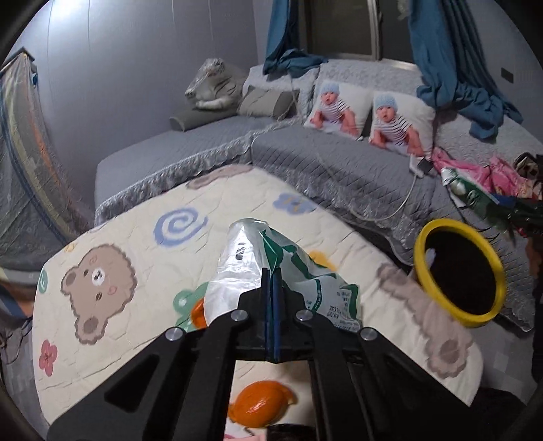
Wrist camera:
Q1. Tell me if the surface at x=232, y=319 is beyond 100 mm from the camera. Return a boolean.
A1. False

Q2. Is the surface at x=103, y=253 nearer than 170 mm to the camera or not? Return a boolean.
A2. False

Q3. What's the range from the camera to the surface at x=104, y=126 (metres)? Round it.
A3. ~1.18 m.

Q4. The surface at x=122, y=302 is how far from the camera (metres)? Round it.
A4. ~0.26 m.

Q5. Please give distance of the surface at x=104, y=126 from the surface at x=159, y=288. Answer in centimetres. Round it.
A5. ~174 cm.

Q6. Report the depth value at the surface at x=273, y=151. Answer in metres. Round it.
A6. ~1.06 m.

